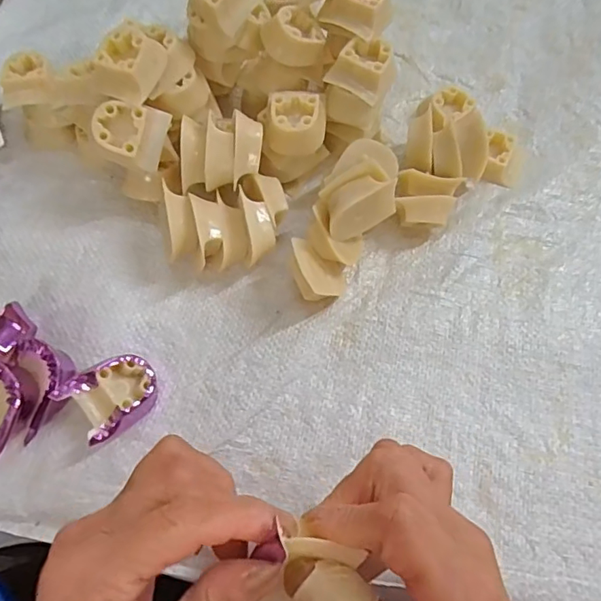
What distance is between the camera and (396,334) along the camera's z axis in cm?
33.5

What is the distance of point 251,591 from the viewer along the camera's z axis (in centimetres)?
17.4

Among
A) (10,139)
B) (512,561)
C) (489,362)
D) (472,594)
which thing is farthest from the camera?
(10,139)

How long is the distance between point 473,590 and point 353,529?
0.134ft

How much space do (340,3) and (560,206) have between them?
0.209 meters

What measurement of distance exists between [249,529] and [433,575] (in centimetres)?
6.1

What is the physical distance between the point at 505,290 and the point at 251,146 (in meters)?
0.195

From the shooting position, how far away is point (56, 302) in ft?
1.078

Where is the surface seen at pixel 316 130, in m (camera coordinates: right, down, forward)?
(0.010, -0.109, 0.329)

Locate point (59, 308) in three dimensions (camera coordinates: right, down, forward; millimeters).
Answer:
(-153, 5, 327)

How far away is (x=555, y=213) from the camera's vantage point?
1.225 ft

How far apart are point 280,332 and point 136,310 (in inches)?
3.66

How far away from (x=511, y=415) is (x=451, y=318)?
0.230ft

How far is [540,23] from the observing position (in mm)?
449

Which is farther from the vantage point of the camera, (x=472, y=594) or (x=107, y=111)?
(x=107, y=111)

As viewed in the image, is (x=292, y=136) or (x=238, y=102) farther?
(x=238, y=102)

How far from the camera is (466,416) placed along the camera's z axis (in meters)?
0.318

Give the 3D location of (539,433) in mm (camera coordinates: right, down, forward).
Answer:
(147, 82, 316)

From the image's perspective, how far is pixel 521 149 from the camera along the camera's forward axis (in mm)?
394

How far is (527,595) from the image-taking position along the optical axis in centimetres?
28.1

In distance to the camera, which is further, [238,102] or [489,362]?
[238,102]

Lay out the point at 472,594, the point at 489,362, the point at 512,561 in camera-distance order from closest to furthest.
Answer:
the point at 472,594 → the point at 512,561 → the point at 489,362

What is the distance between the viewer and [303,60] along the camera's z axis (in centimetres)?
34.5
